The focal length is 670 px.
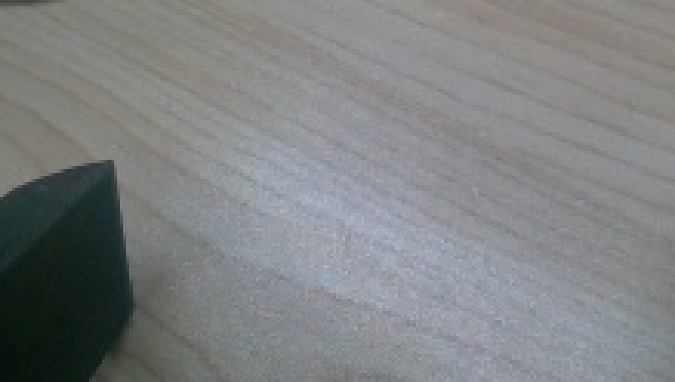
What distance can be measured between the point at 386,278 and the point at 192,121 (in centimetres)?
3.8

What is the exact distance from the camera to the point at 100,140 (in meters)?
0.104

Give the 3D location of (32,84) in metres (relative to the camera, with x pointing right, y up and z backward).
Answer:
(-0.048, 0.017, -0.109)

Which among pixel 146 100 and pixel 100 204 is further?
pixel 146 100

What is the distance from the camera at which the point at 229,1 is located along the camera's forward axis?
0.368 feet

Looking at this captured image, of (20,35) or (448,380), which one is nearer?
(448,380)

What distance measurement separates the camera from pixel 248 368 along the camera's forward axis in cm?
8.8

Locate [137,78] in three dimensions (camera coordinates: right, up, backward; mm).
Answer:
(-31, 18, -107)

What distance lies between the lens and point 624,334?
0.279ft

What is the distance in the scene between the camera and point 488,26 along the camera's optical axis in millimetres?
106

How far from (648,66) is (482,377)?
55 millimetres

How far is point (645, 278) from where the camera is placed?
8.8 cm

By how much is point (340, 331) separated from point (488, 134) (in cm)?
3.6

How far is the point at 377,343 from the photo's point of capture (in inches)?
3.45

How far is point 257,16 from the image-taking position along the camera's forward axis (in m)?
0.111

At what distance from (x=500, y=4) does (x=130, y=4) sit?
62 mm

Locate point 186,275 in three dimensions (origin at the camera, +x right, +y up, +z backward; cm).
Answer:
(-2.0, -1.1, -9.4)

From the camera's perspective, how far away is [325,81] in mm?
104

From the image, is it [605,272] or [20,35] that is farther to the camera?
[20,35]

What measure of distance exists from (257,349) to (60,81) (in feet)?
0.178

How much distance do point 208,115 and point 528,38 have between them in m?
0.052
